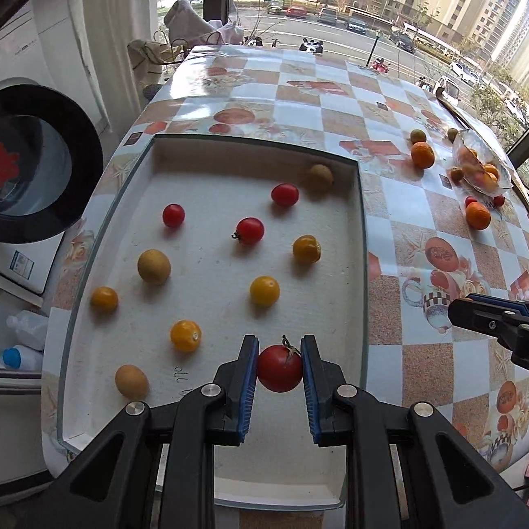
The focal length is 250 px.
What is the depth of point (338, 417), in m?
0.071
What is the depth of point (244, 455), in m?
0.146
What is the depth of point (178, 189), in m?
0.218
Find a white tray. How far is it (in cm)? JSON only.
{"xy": [353, 261], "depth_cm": 20.6}
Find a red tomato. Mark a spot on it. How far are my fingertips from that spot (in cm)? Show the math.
Where the fingertips would meet: pixel (279, 343), depth ≈ 13.1 cm
Red tomato: pixel (280, 368), depth ≈ 10.6 cm
Ahead = object depth − fingertip depth = 10.6 − 13.1 = -2.5 cm
Right of the fingertips ≈ 0.0 cm
Down from the fingertips ≈ 0.5 cm
Total distance = √(ahead² + right² + down²) = √((-2.5)² + 0.0² + 0.5²) = 2.5 cm
